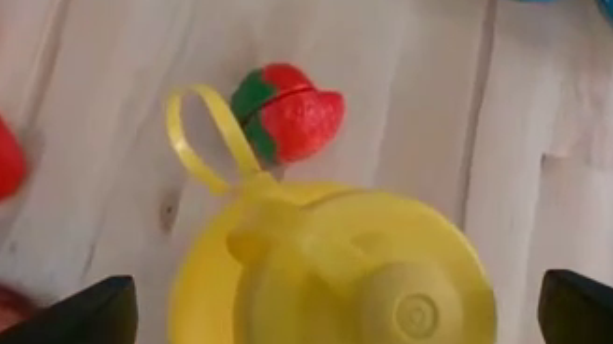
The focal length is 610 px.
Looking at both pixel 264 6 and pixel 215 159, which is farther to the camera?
pixel 264 6

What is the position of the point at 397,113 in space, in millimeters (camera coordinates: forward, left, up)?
(314, -46, 30)

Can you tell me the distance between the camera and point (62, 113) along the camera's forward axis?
0.28 metres

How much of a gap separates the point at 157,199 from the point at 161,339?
0.207 ft

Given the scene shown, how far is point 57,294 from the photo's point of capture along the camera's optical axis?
10.25 inches

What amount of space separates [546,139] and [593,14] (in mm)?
85

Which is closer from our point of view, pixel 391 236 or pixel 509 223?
pixel 391 236

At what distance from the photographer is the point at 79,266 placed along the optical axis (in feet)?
0.87

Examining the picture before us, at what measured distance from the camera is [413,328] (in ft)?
0.29

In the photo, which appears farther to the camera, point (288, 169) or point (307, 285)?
point (288, 169)

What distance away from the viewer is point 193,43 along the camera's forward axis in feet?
0.98

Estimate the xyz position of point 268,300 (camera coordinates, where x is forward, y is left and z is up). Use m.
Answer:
(0.100, 0.006, -0.021)

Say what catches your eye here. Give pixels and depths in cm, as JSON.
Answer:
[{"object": "cap", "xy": [393, 311], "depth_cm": 8.8}]

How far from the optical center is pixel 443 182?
0.31 meters

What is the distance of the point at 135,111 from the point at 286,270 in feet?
0.68

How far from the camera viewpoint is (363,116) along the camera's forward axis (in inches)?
12.18

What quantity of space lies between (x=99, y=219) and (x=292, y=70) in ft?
0.36

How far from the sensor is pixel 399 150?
0.31m
